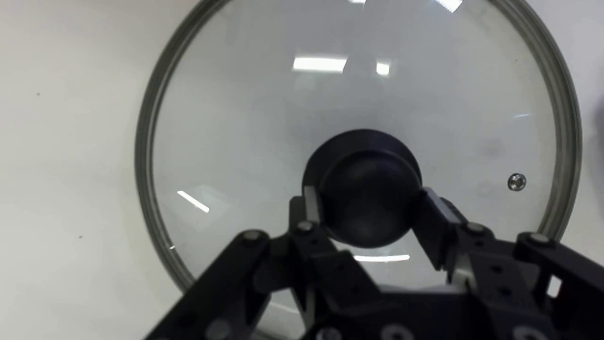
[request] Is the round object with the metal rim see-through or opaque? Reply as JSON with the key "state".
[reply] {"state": "see-through"}
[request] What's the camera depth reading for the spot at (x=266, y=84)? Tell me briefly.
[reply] Close to 201 mm.
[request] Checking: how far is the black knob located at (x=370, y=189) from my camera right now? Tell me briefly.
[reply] 156 mm.
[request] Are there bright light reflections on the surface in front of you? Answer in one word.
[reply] Yes
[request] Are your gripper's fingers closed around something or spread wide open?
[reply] Closed around something
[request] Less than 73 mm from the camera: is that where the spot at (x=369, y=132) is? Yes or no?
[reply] No
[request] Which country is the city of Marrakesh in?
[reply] Morocco
